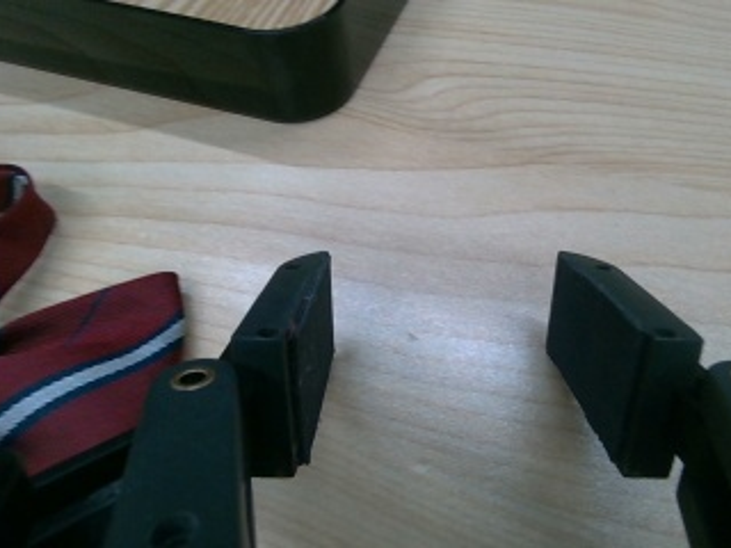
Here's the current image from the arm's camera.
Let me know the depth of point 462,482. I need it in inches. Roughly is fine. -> About 4 in from the camera.
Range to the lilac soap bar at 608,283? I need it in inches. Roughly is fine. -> I can't tell, because I don't see any lilac soap bar.
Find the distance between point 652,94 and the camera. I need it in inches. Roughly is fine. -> Point 652,94 sits about 6 in away.
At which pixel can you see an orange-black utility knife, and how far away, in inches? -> I can't see the orange-black utility knife here.
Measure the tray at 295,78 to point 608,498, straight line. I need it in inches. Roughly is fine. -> About 5 in.
